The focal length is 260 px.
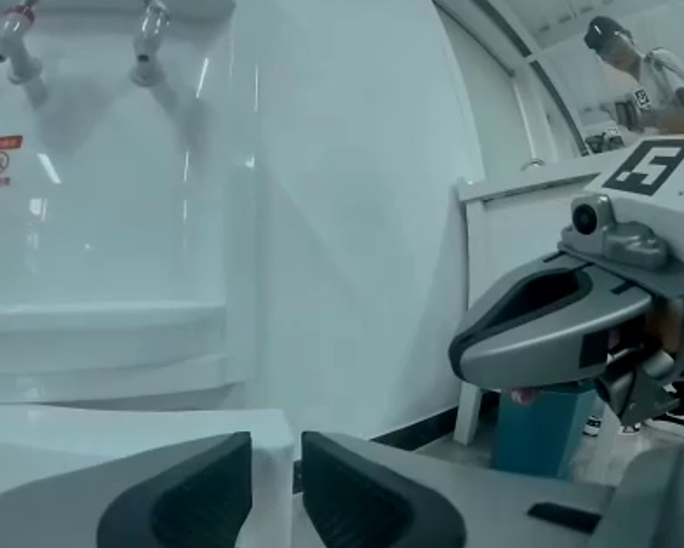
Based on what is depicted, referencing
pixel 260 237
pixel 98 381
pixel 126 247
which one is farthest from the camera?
pixel 260 237

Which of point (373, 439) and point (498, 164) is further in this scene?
point (498, 164)

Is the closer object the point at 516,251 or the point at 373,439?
the point at 373,439

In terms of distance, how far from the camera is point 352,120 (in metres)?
0.627

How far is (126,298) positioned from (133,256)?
3.1 centimetres

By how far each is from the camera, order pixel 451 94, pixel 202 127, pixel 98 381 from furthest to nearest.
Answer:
pixel 451 94 > pixel 202 127 > pixel 98 381

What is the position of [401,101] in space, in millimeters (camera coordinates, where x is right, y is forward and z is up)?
(194, 750, 516)

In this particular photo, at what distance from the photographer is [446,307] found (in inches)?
31.76

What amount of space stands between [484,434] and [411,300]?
0.592 meters

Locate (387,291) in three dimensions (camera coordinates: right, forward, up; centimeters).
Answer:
(11.1, 65.6, -4.2)

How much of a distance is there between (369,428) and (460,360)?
1.961ft

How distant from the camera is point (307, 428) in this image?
19.92 inches

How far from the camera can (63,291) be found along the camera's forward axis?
0.116 m

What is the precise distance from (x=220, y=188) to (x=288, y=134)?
0.417 metres

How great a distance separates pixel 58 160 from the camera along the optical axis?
4.58 inches

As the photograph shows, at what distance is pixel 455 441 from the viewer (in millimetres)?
784

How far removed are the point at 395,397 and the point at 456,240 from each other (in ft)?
1.699

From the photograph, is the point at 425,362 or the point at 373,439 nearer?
the point at 373,439

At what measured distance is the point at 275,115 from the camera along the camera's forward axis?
19.98 inches

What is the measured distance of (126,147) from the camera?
0.150 metres

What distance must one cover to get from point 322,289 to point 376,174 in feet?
1.070

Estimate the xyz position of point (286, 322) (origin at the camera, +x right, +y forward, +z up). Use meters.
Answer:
(-0.106, 0.493, -0.094)

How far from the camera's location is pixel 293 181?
52.0 centimetres
